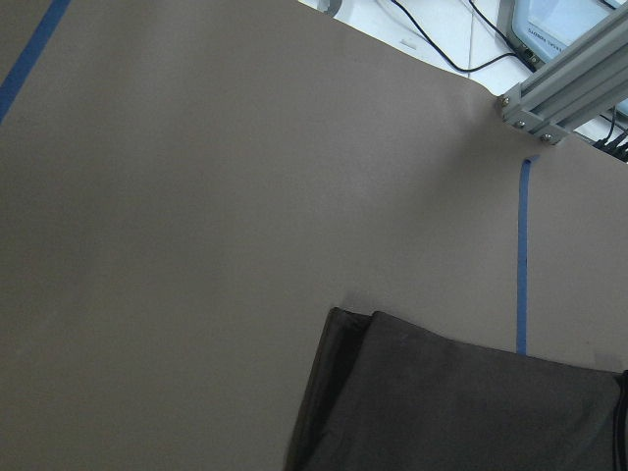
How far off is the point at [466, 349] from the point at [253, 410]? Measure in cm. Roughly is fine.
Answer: 17
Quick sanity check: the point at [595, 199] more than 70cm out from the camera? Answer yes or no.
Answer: no
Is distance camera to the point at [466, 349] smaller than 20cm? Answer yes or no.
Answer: no
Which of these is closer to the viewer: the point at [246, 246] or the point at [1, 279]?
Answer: point at [1, 279]
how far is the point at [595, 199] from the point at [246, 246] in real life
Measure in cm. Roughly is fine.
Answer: 36
